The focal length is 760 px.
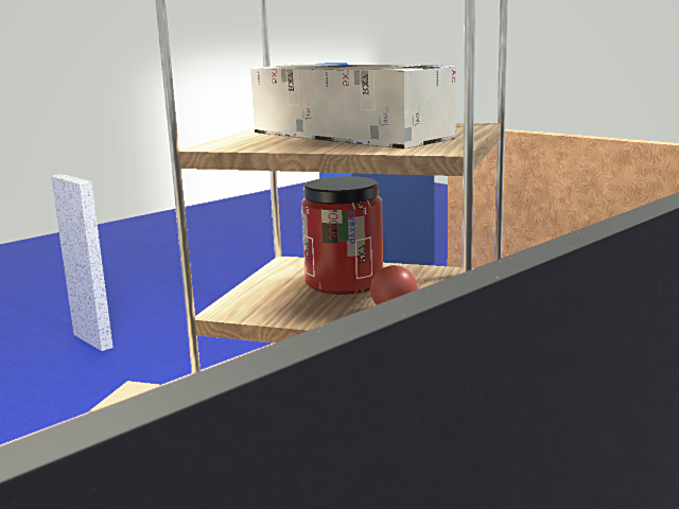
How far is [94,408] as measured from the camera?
0.93m

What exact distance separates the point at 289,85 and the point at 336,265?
0.19 meters

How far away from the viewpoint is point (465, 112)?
623 millimetres

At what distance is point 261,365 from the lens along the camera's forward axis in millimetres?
275

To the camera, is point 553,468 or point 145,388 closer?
point 553,468

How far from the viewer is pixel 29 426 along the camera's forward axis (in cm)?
271.4

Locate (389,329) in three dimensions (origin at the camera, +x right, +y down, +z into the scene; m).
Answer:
(0.020, 0.030, 0.309)

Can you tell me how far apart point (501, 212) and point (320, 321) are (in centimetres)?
25.9

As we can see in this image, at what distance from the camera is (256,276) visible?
2.950 feet

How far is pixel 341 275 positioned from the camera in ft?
2.67

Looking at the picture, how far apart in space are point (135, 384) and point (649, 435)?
26.36 inches

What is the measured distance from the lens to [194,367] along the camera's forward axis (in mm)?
780

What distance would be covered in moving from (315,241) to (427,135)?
180mm

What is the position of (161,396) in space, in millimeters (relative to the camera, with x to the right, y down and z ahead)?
(-59, 47, 255)

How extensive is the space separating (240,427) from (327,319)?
493 millimetres

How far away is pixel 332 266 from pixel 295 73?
0.20 metres

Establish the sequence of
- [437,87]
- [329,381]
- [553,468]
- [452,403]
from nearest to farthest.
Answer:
[329,381]
[452,403]
[553,468]
[437,87]

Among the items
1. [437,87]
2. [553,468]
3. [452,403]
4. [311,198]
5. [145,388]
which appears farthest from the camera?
[145,388]

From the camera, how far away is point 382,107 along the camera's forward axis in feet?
2.27

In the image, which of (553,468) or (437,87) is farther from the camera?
(437,87)

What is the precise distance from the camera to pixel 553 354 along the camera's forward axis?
0.41 metres

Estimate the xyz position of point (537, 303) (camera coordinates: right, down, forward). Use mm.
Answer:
(100, 25, 384)
